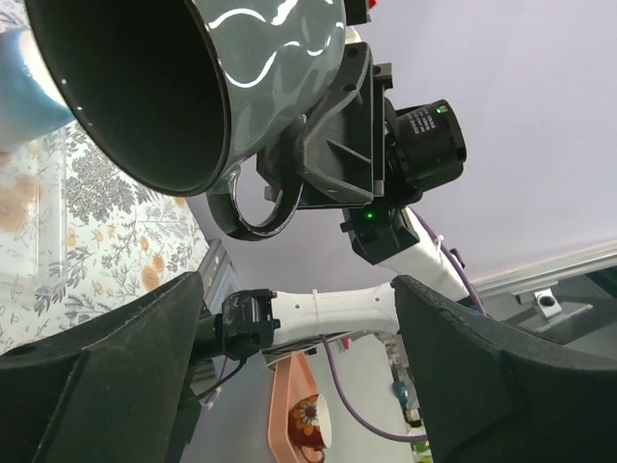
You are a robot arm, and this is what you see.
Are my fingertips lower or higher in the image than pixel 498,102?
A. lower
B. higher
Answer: A
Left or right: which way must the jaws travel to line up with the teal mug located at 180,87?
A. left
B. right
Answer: A
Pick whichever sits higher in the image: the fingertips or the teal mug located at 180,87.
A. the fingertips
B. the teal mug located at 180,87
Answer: B
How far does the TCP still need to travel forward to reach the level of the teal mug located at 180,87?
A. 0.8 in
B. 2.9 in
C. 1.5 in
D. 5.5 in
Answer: B
